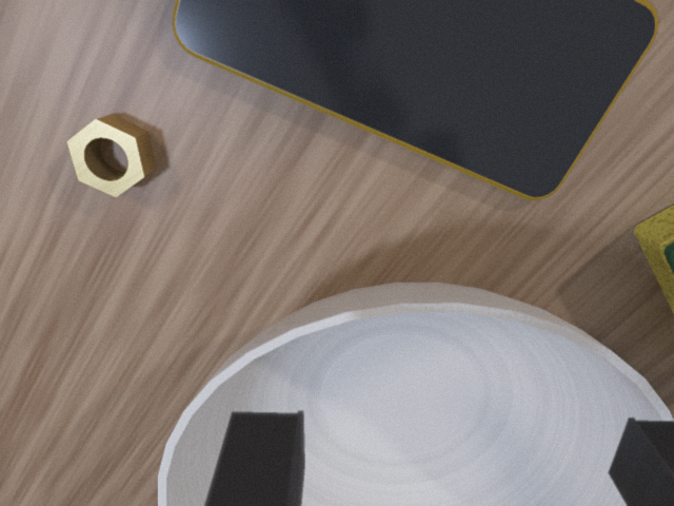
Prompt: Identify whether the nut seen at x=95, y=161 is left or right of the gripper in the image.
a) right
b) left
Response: b

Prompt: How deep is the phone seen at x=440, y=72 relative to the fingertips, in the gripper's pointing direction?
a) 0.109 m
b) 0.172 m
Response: a

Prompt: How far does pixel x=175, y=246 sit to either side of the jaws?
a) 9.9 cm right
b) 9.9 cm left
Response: b

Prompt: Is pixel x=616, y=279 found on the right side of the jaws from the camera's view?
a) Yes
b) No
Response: a

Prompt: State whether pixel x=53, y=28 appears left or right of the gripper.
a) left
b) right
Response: a

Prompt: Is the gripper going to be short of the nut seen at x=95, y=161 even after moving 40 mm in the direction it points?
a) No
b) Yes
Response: b

